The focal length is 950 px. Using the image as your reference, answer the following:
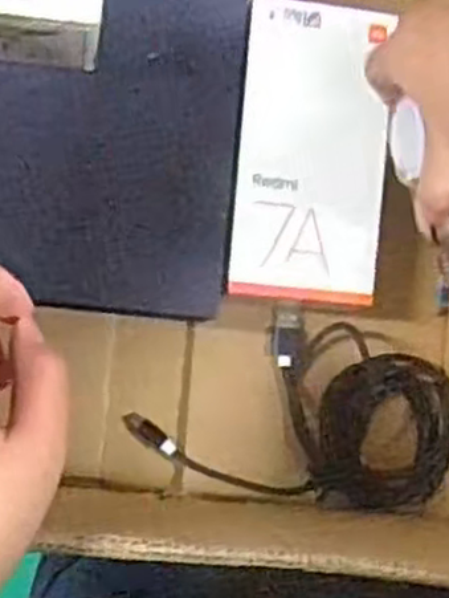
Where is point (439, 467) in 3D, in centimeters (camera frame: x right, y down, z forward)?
(12.8, 10.1, 56.7)

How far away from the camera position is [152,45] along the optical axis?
0.529 m

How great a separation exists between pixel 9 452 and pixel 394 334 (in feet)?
1.123

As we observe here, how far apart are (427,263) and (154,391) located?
0.597 feet

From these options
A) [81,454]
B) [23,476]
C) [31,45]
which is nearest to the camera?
[23,476]

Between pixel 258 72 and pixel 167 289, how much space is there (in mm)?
124

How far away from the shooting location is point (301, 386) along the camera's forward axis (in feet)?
1.835

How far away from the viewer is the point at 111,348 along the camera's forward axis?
551 millimetres

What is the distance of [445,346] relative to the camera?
58.6 centimetres

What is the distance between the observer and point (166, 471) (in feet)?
1.786

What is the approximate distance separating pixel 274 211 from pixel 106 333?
0.390 feet

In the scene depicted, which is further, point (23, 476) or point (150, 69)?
point (150, 69)

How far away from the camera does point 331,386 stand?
1.845 feet

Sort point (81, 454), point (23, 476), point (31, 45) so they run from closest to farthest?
point (23, 476)
point (31, 45)
point (81, 454)

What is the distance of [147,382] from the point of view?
1.812 feet

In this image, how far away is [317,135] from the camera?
0.527 m

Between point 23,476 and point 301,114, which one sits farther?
point 301,114

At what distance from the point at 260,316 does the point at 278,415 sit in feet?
0.195

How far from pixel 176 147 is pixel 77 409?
0.156 m

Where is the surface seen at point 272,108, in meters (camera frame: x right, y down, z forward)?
(0.025, -0.099, 0.526)

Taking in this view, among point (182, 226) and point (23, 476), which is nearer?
point (23, 476)

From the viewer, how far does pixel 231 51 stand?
1.727ft

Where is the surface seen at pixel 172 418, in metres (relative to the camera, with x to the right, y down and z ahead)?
(-0.030, 0.070, 0.551)
